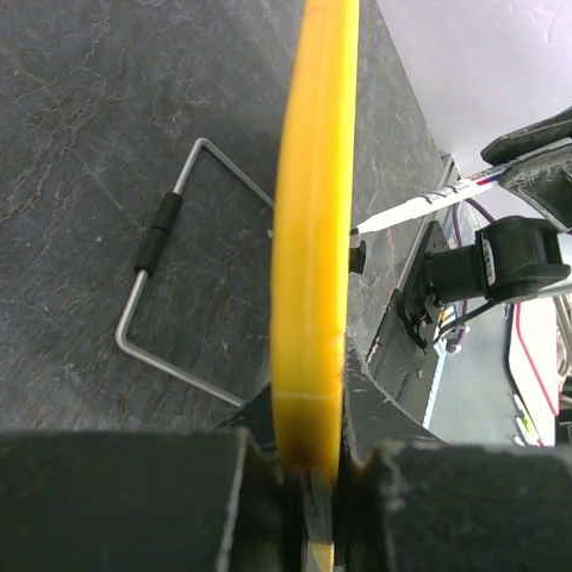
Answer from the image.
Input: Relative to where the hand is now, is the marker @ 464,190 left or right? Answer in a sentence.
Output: Aligning the TCP with the marker @ 464,190 requires a shift to the right.
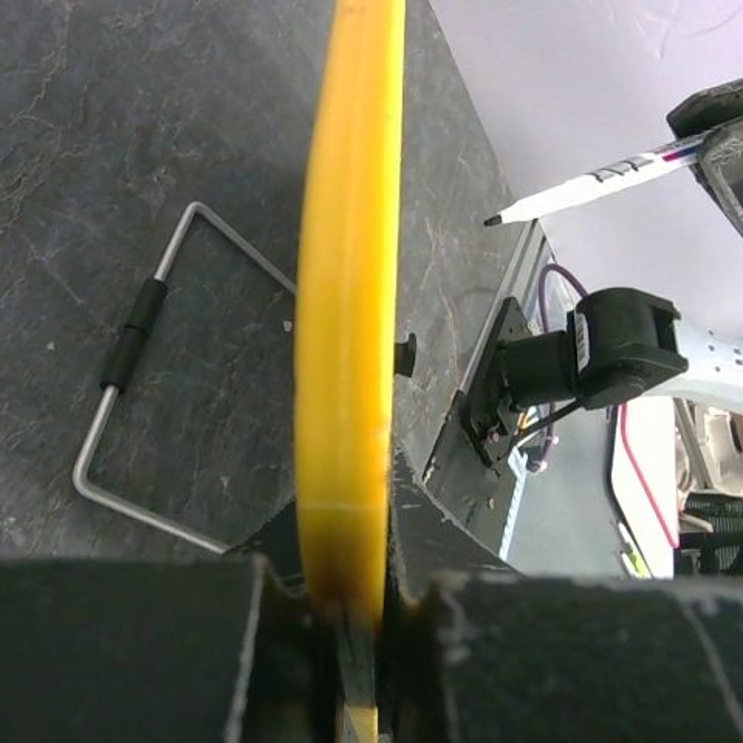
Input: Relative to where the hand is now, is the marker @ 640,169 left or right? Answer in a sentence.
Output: Aligning the TCP with the marker @ 640,169 requires a shift to the right.
